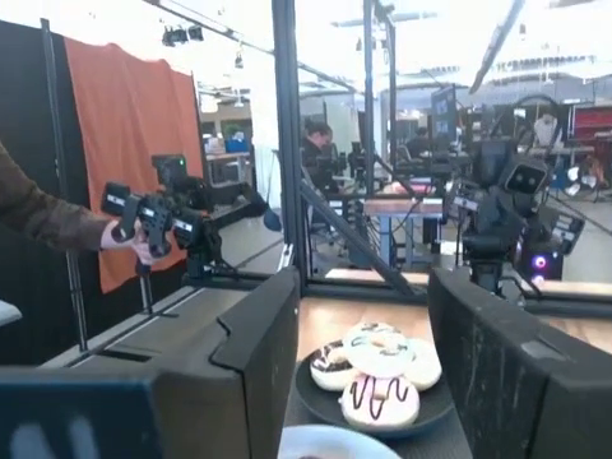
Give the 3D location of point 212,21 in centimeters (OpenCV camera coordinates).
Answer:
(-89.6, -200.2, 397.8)

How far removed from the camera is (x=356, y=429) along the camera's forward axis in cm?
42.5

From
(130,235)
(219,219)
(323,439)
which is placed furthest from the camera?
(219,219)

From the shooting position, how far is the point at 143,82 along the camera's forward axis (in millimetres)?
2986

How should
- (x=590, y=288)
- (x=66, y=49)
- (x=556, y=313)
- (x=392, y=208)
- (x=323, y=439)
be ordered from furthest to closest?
(x=66, y=49), (x=392, y=208), (x=590, y=288), (x=556, y=313), (x=323, y=439)

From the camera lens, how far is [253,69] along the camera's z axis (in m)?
4.204

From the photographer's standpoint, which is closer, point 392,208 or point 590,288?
point 590,288

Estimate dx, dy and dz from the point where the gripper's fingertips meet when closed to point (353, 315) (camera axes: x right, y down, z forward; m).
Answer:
(0.073, 0.140, 0.648)

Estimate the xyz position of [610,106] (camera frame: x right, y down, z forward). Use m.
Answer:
(3.477, -1.406, 4.514)

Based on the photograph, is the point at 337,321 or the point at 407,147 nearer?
the point at 337,321

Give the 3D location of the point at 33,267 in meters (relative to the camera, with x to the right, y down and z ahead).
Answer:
(-1.655, 0.229, 2.573)

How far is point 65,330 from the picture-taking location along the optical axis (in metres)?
2.847

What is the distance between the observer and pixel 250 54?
13.756 ft

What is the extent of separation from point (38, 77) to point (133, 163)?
77.1cm

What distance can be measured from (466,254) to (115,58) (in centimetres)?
279.6

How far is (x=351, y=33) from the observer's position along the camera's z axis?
4162 mm

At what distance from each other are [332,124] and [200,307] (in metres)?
2.005

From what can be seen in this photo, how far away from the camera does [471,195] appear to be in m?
0.564

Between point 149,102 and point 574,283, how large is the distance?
297.8 centimetres

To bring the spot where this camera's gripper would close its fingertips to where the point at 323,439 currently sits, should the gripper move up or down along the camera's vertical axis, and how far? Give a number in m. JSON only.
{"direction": "down", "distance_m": 0.193}

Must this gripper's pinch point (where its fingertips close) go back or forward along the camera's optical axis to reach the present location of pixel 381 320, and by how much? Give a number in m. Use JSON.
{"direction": "forward", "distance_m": 0.613}

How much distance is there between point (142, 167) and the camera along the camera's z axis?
299.6 cm

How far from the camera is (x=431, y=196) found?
2.263 metres

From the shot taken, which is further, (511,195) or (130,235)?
(130,235)

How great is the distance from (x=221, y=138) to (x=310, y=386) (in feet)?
13.425

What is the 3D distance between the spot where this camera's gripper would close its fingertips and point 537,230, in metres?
0.503
